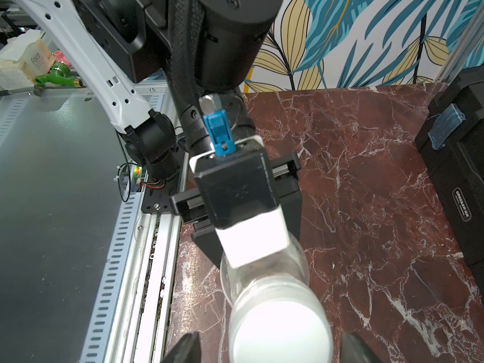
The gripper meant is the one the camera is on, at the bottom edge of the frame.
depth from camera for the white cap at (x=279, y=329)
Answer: About 3.2 inches
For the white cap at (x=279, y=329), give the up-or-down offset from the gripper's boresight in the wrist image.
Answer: 0.6 inches up
